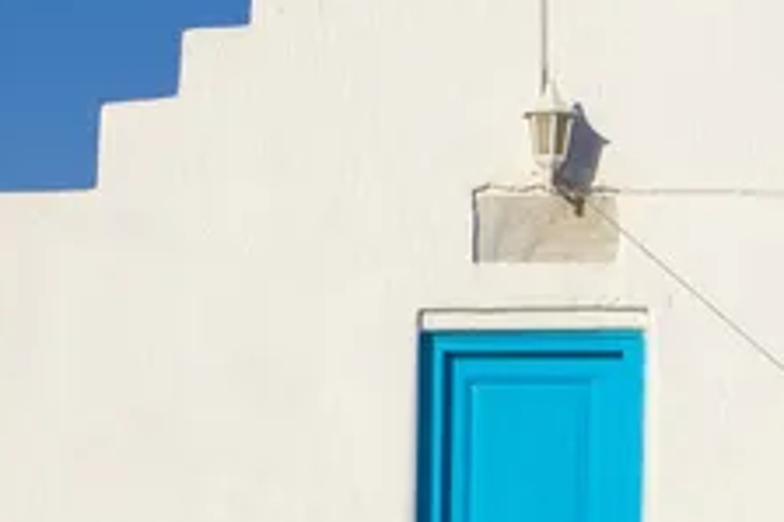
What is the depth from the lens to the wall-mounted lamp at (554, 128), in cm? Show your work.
Edges: (555, 87), (537, 172)
Physical size across the view ≈ 28.3 cm
Size in the image = √((555 - 537)² + (172 - 87)²) = 87 px
Focal length ≈ 2610 px
Distance = focal length · physical size / size in the image = 2610 · 28.3 / 87 = 849.0 cm
